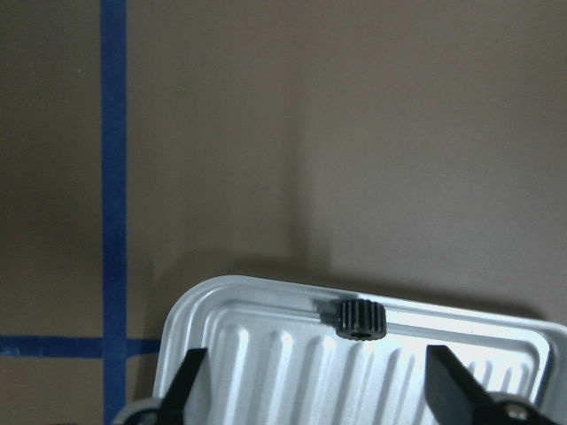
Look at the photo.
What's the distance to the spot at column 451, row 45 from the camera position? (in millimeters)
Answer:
179 mm
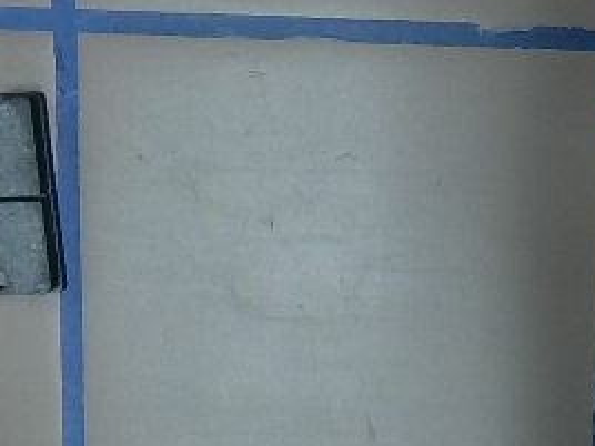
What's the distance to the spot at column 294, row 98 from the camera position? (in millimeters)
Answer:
447 mm
